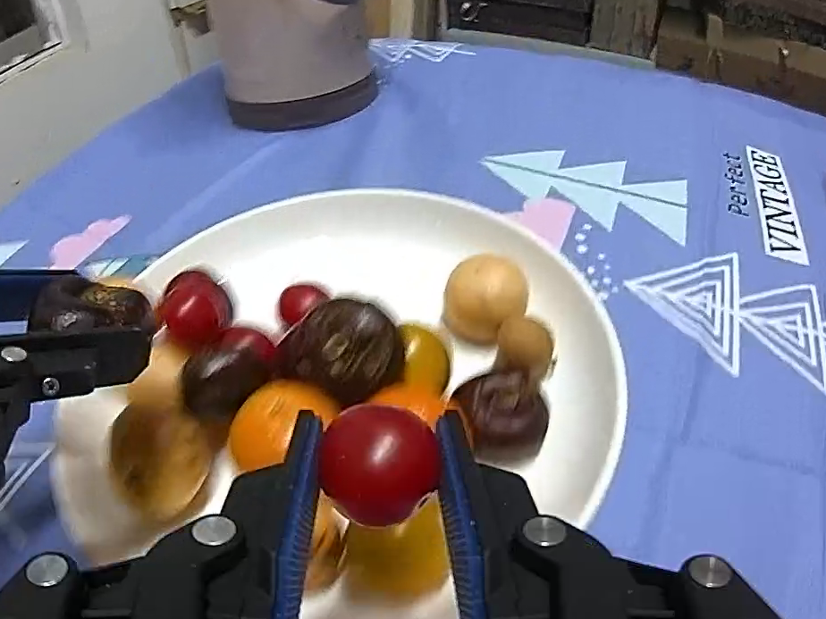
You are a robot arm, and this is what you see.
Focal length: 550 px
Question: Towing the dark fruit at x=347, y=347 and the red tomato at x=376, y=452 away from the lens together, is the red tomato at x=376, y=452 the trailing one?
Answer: Yes

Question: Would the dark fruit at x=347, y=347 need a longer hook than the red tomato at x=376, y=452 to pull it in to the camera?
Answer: Yes

